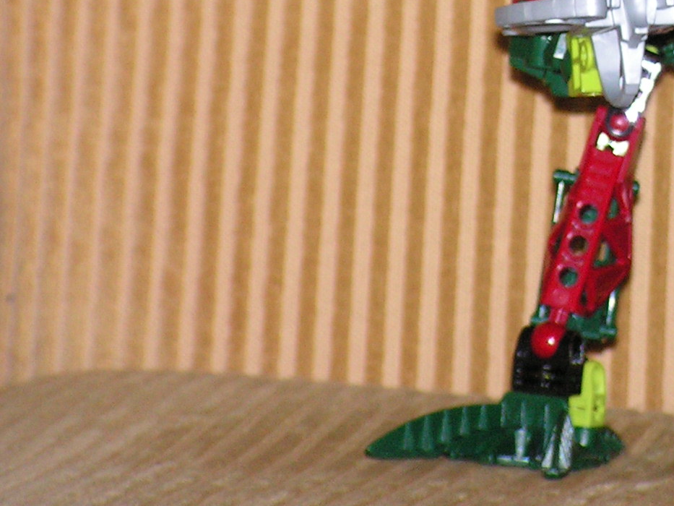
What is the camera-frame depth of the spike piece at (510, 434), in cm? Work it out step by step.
Edges: (399, 426), (620, 452)
Actual span parallel to the image plane ≈ 5.8 cm
Span in pixels = √((620 - 399)² + (452 - 426)²) = 223 px
Focal length ≈ 7480 px
Distance from the camera = focal length × actual span / span in pixels = 7480 × 5.8 / 223 = 194.5 cm
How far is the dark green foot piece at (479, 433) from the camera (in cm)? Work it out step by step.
Edges: (389, 432), (616, 456)
Actual span parallel to the image plane ≈ 5.9 cm
Span in pixels = √((616 - 389)² + (456 - 432)²) = 228 px
Distance from the camera = focal length × actual span / span in pixels = 7480 × 5.9 / 228 = 193.6 cm
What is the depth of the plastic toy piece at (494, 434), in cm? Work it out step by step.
Edges: (399, 426), (621, 452)
Actual span parallel to the image plane ≈ 5.8 cm
Span in pixels = √((621 - 399)² + (452 - 426)²) = 224 px
Distance from the camera = focal length × actual span / span in pixels = 7480 × 5.8 / 224 = 193.7 cm
